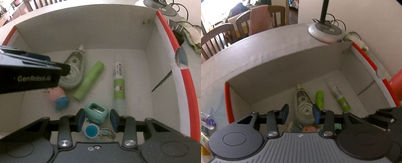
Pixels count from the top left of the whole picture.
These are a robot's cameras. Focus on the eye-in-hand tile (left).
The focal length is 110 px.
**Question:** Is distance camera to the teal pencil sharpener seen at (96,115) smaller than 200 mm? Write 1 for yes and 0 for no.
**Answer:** 1

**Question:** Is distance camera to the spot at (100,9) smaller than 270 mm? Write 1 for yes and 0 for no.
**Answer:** 1

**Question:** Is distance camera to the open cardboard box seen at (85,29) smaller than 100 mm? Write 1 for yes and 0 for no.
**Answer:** 0

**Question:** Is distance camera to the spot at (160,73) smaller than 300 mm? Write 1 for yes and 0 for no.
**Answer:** 1

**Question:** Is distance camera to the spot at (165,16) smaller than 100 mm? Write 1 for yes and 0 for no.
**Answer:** 0

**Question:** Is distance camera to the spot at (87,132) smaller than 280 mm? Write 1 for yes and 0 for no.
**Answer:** 1

